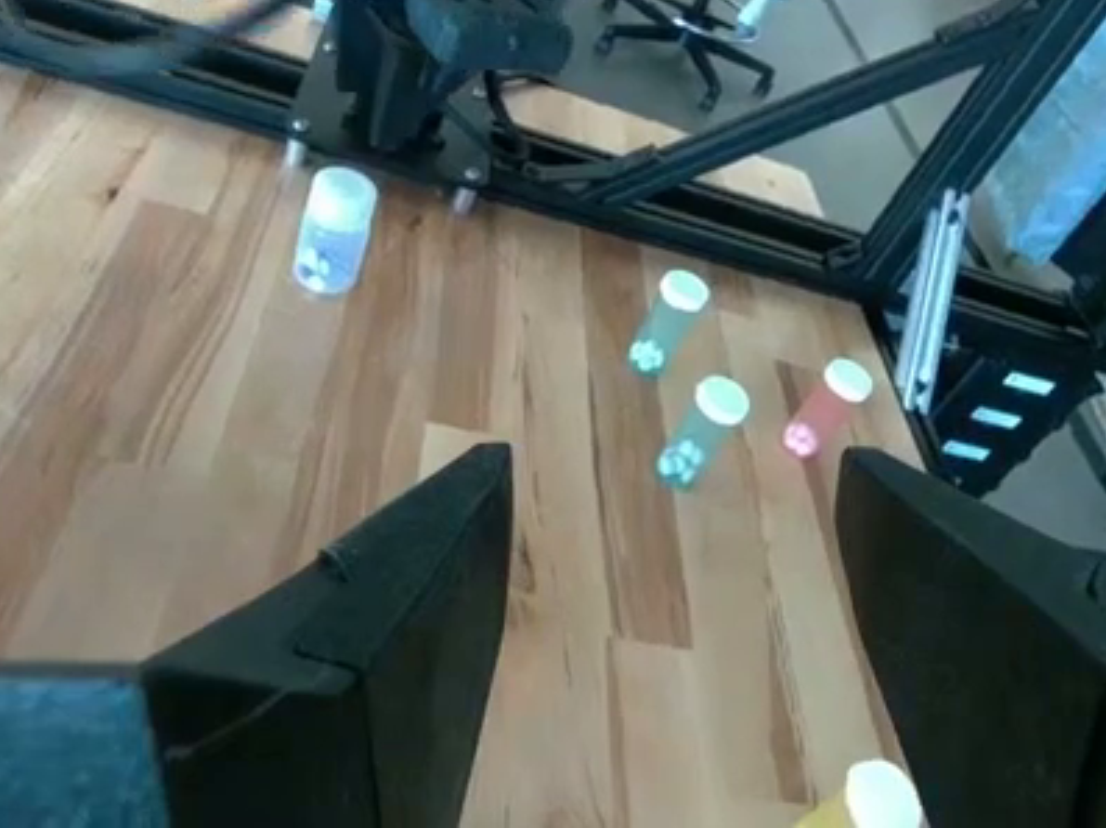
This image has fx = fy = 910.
The estimate for the length of the white bottle near (341,196) is three inches.
The depth of the white bottle near (341,196) is eighteen inches.
